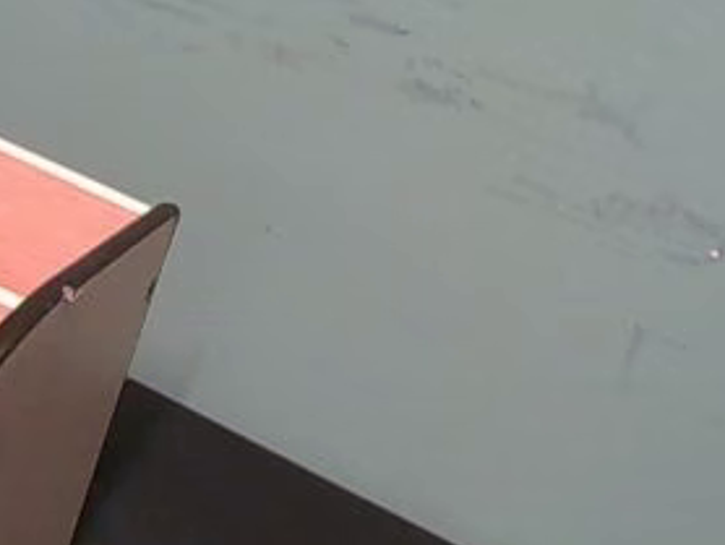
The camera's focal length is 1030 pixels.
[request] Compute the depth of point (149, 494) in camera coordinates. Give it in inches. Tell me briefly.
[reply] 14.9 in from the camera.
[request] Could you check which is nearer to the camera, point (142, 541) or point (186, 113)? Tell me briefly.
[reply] Point (142, 541).
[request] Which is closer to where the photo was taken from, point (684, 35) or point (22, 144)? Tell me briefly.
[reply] Point (684, 35) is in front.
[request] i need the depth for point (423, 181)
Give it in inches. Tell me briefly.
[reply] I'd say 15.9 in.
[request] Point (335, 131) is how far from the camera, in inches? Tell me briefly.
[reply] 16.1 in, roughly.
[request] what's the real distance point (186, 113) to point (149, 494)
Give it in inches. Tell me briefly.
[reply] Best guess: 6.1 in.
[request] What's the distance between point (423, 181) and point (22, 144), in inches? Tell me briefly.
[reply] Roughly 7.0 in in a straight line.
